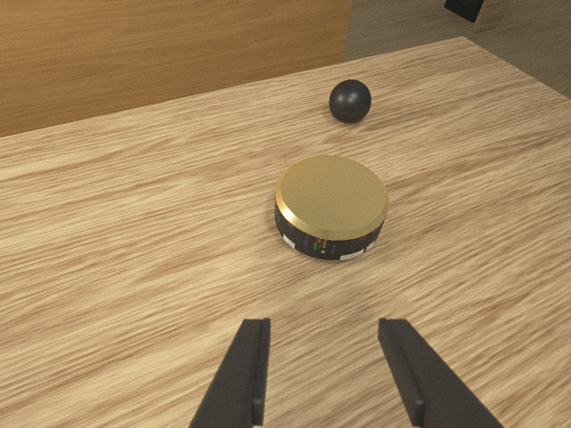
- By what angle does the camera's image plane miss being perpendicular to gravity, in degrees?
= 40
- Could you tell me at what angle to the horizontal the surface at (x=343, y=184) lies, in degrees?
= 0
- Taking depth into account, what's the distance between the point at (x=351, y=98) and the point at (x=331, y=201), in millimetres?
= 136
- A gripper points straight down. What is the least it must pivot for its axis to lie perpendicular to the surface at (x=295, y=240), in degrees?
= 90
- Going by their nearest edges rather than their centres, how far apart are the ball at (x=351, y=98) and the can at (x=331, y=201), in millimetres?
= 76
